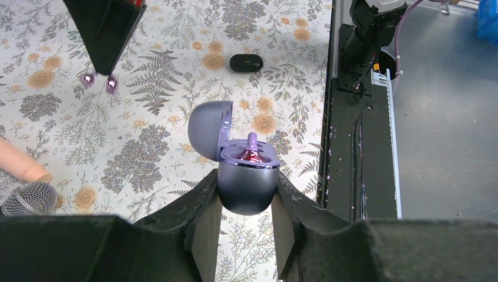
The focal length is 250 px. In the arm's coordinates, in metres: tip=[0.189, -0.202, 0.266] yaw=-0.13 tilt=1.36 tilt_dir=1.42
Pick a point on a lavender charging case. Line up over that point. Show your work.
Lavender charging case: pixel (248, 178)
Going straight down, the gripper lands at: (246, 175)
Gap right in the image ≈ -0.003 m
Gap up in the image ≈ -0.018 m
Image right, in the arm's axes = (cos(yaw), sin(yaw)) = (cos(-0.13), sin(-0.13)) = (0.992, -0.130)
Image up, in the arm's axes = (-sin(yaw), cos(yaw)) = (0.130, 0.992)
Move = gap right × image right + gap up × image up = -0.003 × (0.992, -0.130) + (-0.018) × (0.130, 0.992) = (-0.005, -0.017) m
Goal = tip + move = (0.189, -0.202) + (-0.005, -0.017) = (0.184, -0.219) m
Length of the move = √((-0.005)² + (-0.017)²) = 0.018 m
Already lined up (within 0.02 m)? 0.018 < 0.02, so yes
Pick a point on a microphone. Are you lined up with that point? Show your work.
Microphone: pixel (32, 201)
Going straight down, the gripper lands at: (246, 175)
Gap right in the image ≈ -0.260 m
Gap up in the image ≈ 0.033 m (measured in the arm's xy plane; from this camera angle, the point appears below the landing spot)
Image right, in the arm's axes = (cos(yaw), sin(yaw)) = (cos(-0.13), sin(-0.13)) = (0.992, -0.130)
Image up, in the arm's axes = (-sin(yaw), cos(yaw)) = (0.130, 0.992)
Move = gap right × image right + gap up × image up = -0.260 × (0.992, -0.130) + 0.033 × (0.130, 0.992) = (-0.254, 0.067) m
Goal = tip + move = (0.189, -0.202) + (-0.254, 0.067) = (-0.065, -0.135) m
Length of the move = √((-0.254)² + 0.067²) = 0.263 m
Lined up (within 0.02 m)? 0.263 ≥ 0.02, so no
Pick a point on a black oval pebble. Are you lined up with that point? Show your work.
Black oval pebble: pixel (246, 63)
Going straight down, the gripper lands at: (246, 175)
Gap right in the image ≈ 0.017 m
Gap up in the image ≈ 0.317 m
Image right, in the arm's axes = (cos(yaw), sin(yaw)) = (cos(-0.13), sin(-0.13)) = (0.992, -0.130)
Image up, in the arm's axes = (-sin(yaw), cos(yaw)) = (0.130, 0.992)
Move = gap right × image right + gap up × image up = 0.017 × (0.992, -0.130) + 0.317 × (0.130, 0.992) = (0.058, 0.312) m
Goal = tip + move = (0.189, -0.202) + (0.058, 0.312) = (0.247, 0.110) m
Length of the move = √(0.058² + 0.312²) = 0.317 m
Lined up (within 0.02 m)? 0.317 ≥ 0.02, so no
